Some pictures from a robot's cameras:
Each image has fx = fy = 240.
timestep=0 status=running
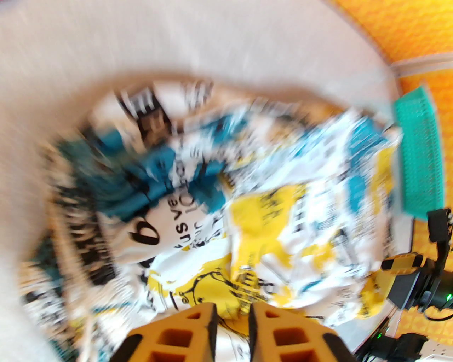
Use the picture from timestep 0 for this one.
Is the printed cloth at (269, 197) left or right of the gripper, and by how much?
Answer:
right 4.0 cm
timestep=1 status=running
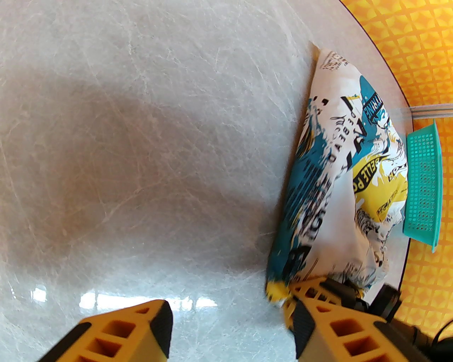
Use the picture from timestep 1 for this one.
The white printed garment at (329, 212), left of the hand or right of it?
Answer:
right
